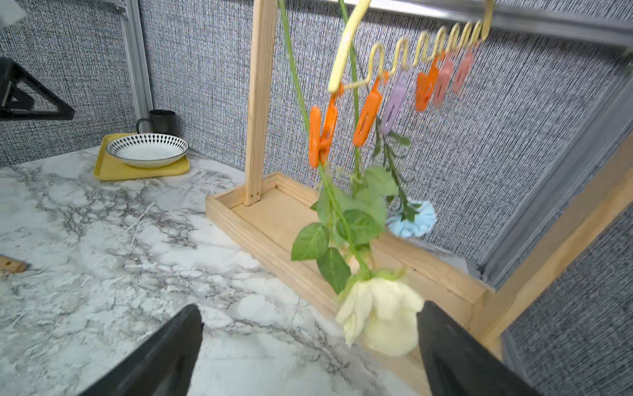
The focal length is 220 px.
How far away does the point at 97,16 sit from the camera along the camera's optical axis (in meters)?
0.642

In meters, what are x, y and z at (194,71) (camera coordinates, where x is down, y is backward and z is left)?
(-0.367, -0.717, 0.372)

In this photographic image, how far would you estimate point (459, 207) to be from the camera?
0.551 m

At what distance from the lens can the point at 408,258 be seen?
0.497 m

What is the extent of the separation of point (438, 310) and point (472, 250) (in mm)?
616

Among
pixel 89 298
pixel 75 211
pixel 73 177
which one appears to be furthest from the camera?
pixel 73 177

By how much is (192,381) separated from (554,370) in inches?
21.50

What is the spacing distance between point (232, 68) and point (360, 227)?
0.635 meters

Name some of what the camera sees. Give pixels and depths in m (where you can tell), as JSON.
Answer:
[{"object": "hanger", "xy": [346, 44]}, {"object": "flowers", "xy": [359, 226], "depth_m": 0.244}, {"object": "rose", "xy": [379, 319]}]

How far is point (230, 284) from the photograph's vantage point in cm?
39.5

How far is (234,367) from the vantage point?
294 mm

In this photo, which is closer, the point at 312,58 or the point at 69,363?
the point at 69,363

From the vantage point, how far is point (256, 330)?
33.9cm

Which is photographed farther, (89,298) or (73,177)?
(73,177)

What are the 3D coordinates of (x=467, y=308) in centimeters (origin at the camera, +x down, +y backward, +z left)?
(20.8, -42.6, -30.6)

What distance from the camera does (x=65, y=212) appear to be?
464 millimetres

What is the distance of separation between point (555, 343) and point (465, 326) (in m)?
0.137

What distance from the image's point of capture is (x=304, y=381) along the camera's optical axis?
29.3 centimetres
